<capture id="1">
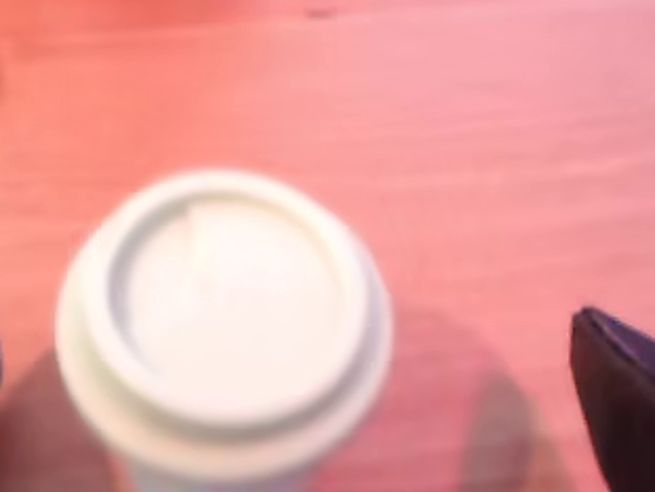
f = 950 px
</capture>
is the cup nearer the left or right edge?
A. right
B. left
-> B
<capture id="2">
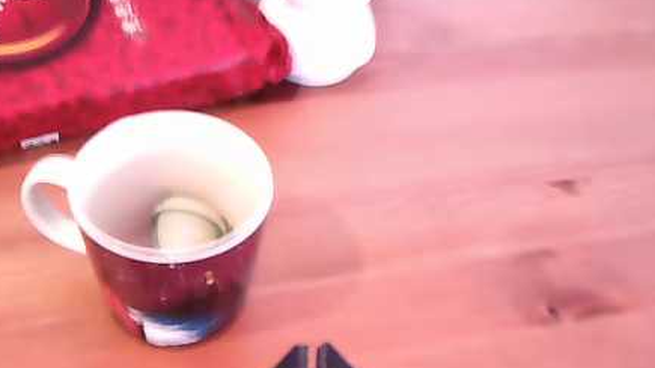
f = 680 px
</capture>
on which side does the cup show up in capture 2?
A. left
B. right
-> A
